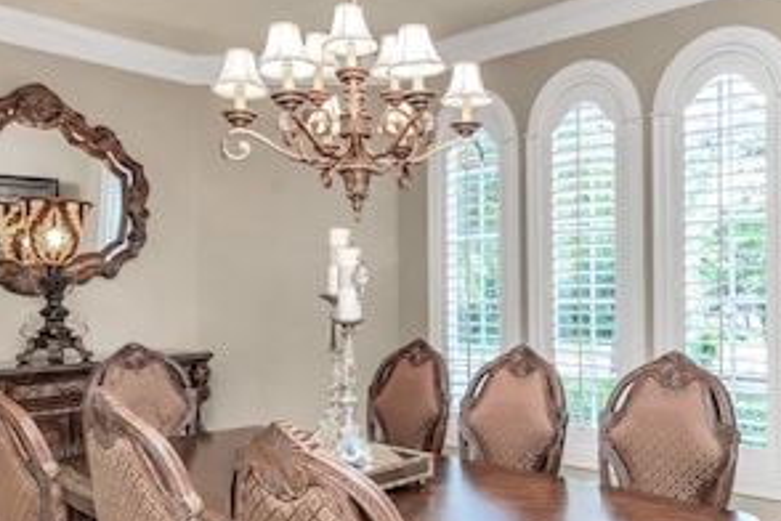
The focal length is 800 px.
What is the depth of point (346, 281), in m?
2.48
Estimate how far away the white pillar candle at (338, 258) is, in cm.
250.6
